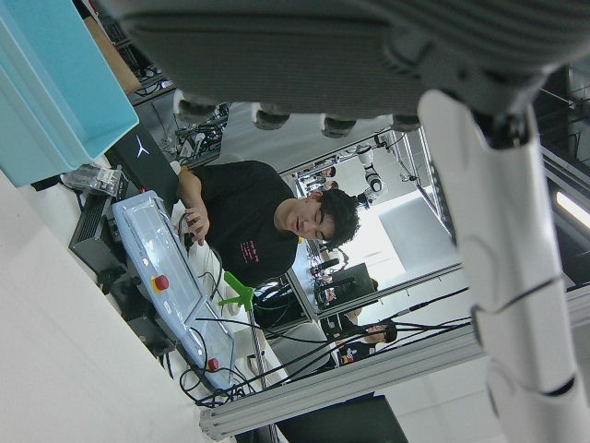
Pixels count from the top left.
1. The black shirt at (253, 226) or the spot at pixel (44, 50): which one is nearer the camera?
the spot at pixel (44, 50)
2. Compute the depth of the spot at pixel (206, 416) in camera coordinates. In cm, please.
84.7 cm
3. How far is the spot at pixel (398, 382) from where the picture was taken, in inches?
31.6 in
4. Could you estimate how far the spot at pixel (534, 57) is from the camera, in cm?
6.6 cm
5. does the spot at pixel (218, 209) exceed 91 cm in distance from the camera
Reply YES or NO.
YES
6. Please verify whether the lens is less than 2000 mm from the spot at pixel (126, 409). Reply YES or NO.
YES
